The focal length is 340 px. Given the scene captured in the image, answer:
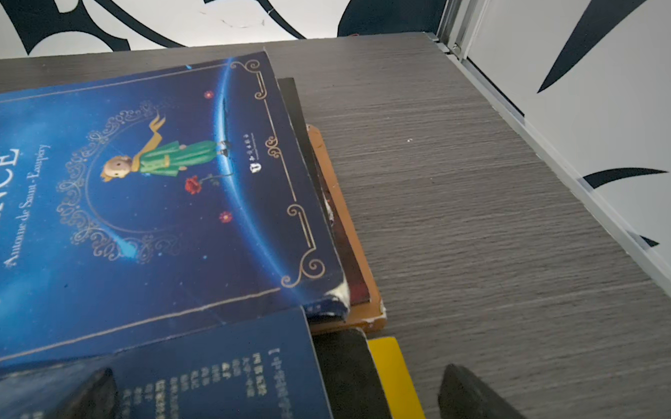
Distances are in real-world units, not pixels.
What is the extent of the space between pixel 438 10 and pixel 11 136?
1.539ft

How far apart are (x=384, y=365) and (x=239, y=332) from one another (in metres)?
0.067

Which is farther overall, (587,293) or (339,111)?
(339,111)

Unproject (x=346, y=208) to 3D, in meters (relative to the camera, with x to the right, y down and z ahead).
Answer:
(0.006, -0.001, 0.235)

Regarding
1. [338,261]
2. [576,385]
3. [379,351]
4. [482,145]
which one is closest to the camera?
[338,261]

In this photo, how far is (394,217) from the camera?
23.8 cm

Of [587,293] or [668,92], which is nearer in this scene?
[587,293]

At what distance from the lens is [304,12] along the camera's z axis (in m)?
0.400

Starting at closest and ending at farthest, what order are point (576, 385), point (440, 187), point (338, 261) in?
point (338, 261)
point (576, 385)
point (440, 187)

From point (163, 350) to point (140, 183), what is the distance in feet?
0.261

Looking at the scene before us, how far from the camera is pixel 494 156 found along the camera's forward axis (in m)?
0.299

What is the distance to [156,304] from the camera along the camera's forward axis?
0.112m

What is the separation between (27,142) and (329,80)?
0.875 feet

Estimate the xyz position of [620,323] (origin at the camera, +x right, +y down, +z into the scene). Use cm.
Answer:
(15.0, 5.6, 20.9)

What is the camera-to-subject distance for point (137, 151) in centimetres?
15.3

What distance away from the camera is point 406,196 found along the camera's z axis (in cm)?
25.3

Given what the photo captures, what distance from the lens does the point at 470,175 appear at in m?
0.277

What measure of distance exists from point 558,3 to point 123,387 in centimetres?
45.3

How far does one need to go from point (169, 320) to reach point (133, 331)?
12 mm

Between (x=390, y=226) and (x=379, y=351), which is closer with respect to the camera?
(x=379, y=351)

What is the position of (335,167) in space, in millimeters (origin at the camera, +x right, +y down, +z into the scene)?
(-2, -31, 263)

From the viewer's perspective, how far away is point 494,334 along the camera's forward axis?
0.195 m

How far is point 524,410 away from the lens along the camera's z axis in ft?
0.569
